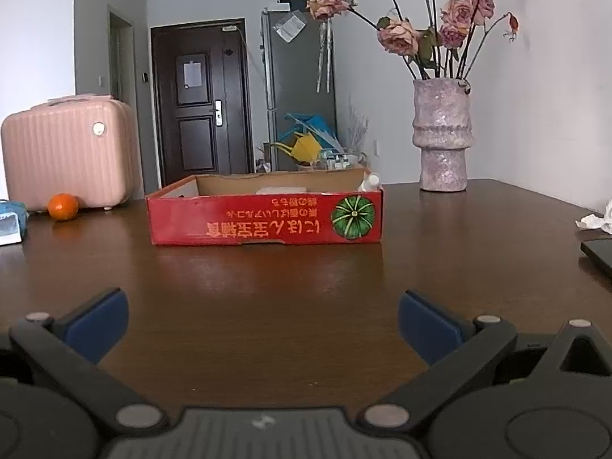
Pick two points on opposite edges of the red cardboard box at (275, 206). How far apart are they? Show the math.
Real size ≈ 32.0 cm
Opposite edges: (147, 208), (382, 205)
Apparent size = √((382 - 147)² + (208 - 205)²) = 235 px
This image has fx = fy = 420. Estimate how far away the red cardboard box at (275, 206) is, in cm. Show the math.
Depth = focal length · real size / apparent size = 420 · 32.0 / 235 = 57.2 cm
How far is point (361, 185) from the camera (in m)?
0.745
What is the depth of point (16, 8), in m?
2.694
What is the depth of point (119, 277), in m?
0.473
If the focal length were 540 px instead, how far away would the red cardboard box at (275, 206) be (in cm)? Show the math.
Depth = focal length · real size / apparent size = 540 · 32.0 / 235 = 73.5 cm
